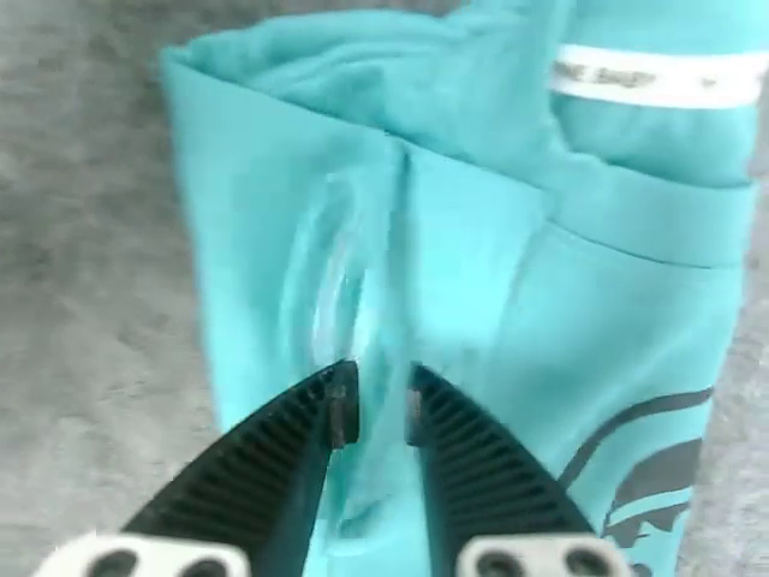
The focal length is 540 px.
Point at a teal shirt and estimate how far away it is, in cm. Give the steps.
Pixel: (505, 275)
Opposite edges: (200, 288), (741, 288)
Span in the image = 741 − 200 = 541 px
Physical span ≈ 14.2 cm
Depth = focal length × physical span ÷ span in the image = 540 × 14.2 ÷ 541 = 14.2 cm
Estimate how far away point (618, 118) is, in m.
0.129
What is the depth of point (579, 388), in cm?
14.9
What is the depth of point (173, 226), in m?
0.152
